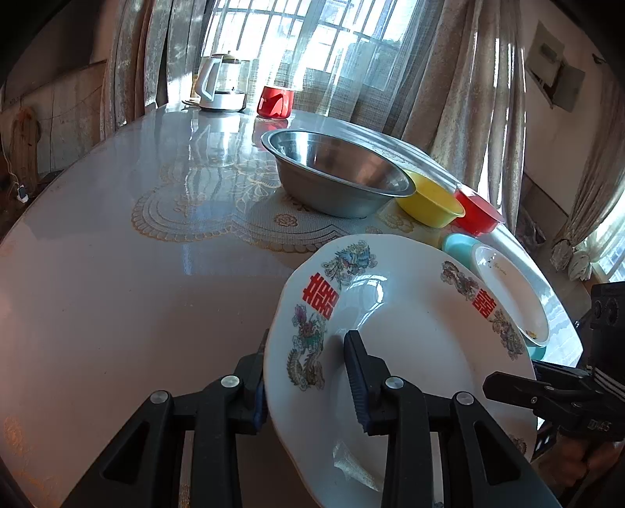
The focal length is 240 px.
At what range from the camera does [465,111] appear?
0.71 metres

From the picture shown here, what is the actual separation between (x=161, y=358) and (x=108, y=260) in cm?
9.3

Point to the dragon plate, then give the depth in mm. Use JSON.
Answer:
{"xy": [410, 352], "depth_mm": 141}

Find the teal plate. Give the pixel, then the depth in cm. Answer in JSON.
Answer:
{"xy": [459, 246], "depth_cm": 25.9}

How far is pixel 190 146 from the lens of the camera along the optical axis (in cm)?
29.1

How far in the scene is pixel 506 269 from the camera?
0.25 m

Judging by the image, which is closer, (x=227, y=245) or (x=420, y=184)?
(x=227, y=245)

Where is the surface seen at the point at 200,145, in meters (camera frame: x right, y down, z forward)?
(-0.168, -0.196, 0.303)

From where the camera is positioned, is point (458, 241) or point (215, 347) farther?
point (458, 241)

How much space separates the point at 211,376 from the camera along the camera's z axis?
0.11m

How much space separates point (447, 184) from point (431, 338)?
0.56 metres

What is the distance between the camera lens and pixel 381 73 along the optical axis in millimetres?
822

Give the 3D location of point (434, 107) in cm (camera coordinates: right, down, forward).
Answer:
(57.3, -76.6, 80.5)

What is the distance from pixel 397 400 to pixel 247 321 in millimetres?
96

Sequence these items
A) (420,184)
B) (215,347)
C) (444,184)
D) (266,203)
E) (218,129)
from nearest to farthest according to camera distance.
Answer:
(215,347), (266,203), (420,184), (218,129), (444,184)

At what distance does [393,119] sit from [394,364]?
123.3cm

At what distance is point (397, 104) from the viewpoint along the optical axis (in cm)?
91.5

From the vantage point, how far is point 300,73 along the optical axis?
0.79m

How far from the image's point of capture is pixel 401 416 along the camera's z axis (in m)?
0.06
